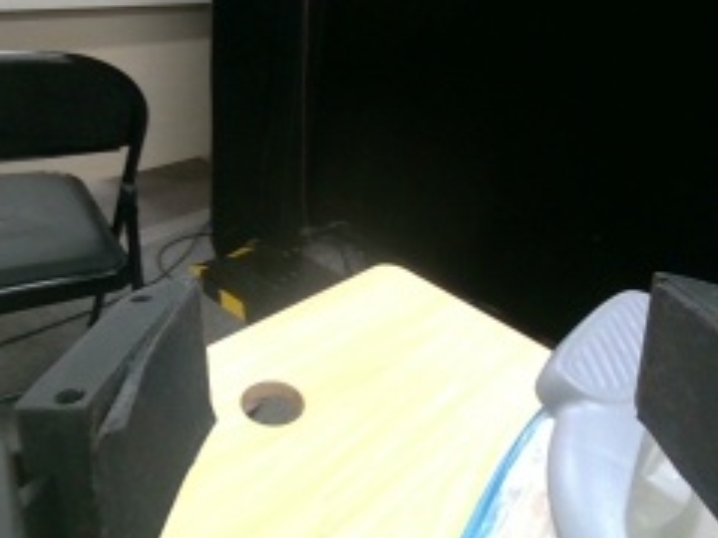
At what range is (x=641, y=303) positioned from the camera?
211 millimetres

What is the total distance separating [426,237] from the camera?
1529 millimetres

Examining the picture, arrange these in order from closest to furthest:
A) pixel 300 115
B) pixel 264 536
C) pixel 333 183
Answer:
pixel 264 536, pixel 300 115, pixel 333 183

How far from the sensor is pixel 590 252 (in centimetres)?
127.8

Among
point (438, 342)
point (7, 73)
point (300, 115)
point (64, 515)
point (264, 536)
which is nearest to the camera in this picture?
point (64, 515)

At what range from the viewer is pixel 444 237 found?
4.908 feet

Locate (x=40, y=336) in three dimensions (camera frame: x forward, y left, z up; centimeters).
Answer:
(144.4, 71.3, -15.1)

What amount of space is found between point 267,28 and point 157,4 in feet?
0.96

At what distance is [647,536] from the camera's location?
0.14m

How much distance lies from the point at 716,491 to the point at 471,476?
0.41 metres

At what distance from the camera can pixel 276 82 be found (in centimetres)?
144.8

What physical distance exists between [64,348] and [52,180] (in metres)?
0.42

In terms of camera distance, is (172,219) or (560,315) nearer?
(560,315)

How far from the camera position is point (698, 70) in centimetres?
105.6

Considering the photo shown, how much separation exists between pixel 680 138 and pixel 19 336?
1.39m

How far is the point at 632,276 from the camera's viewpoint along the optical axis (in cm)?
124.0

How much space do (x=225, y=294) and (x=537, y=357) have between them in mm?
1046

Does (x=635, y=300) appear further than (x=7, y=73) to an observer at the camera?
No

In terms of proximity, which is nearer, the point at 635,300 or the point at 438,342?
the point at 635,300

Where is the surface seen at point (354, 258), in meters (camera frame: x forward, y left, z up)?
(1.722, 0.012, 0.028)

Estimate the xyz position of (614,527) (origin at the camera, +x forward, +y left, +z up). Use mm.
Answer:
(137, -55, -55)

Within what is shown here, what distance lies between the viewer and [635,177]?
3.852 feet

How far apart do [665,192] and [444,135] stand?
465mm
